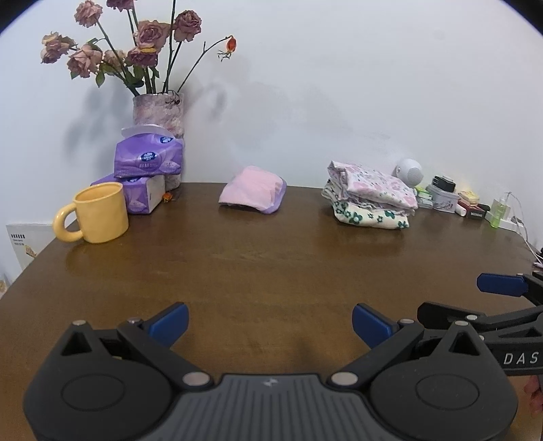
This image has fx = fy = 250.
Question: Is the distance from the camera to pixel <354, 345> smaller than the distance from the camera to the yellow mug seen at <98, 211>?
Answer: Yes.

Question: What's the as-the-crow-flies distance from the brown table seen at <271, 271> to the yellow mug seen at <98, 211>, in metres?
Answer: ~0.285m.

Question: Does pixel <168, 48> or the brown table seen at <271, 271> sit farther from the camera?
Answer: Pixel <168, 48>.

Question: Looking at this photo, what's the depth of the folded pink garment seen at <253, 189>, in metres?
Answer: ~0.496m.

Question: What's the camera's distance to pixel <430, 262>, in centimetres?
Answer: ~38.1cm.

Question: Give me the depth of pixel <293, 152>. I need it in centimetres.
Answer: ~63.8cm.

